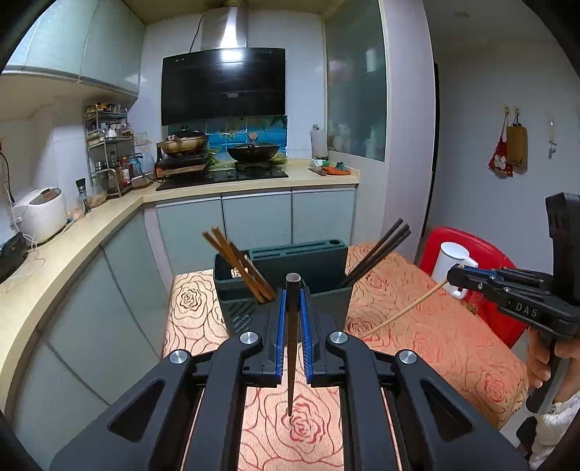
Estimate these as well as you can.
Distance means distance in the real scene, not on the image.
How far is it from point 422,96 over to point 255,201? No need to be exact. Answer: 1032 mm.
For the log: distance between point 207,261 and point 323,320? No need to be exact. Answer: 1231 mm.
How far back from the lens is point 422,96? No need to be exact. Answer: 784 mm.
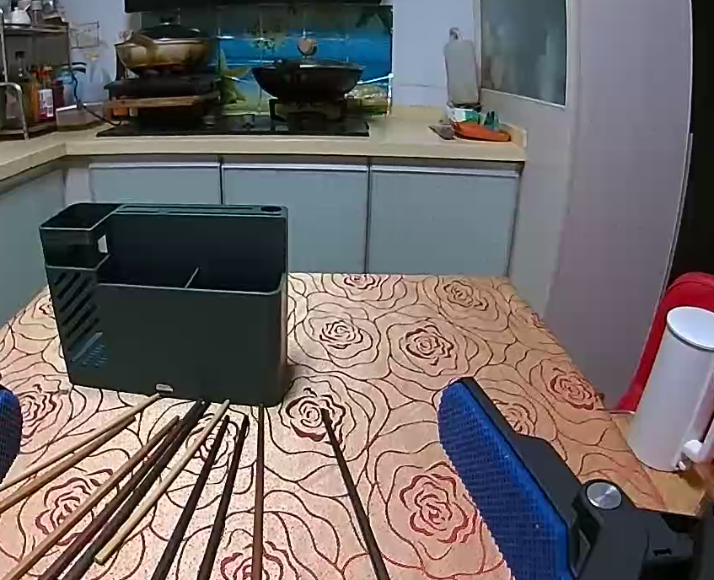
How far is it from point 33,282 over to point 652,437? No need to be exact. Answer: 1356 mm.
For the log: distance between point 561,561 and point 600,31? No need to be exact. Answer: 1050 mm.
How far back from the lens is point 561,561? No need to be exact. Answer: 72 mm.
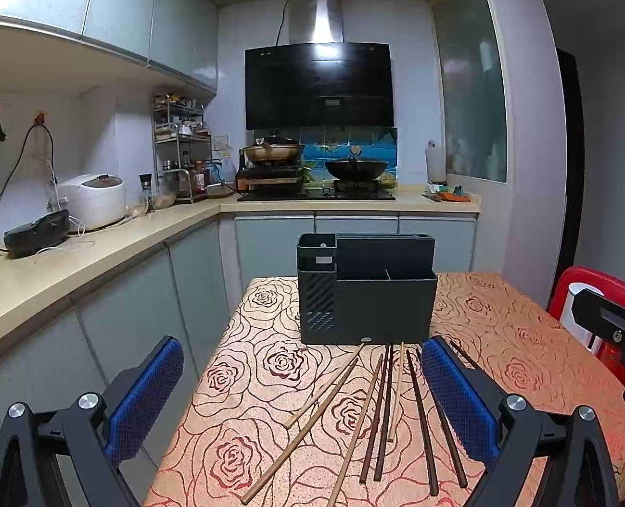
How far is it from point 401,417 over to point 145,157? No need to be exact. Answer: 1508 mm.
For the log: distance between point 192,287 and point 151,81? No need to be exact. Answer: 1031 mm.
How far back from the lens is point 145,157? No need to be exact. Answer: 1265 mm.
